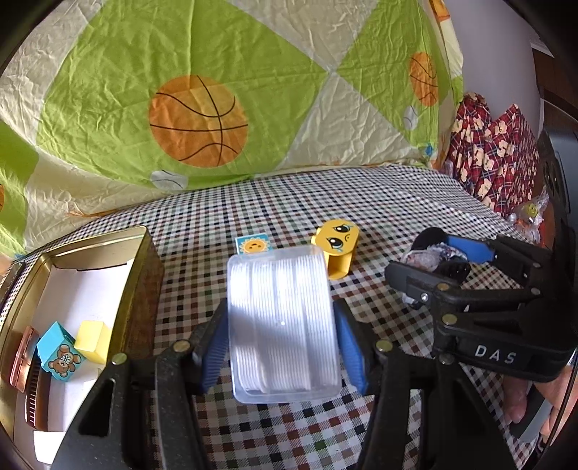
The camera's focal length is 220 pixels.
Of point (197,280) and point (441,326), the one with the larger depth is point (197,280).
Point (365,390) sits 61 millimetres from the camera.
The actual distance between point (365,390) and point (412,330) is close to 124 millimetres.
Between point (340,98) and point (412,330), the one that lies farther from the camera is point (340,98).
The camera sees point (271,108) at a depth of 311 millimetres.
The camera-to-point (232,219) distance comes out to 297 millimetres.
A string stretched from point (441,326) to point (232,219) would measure 274 millimetres.
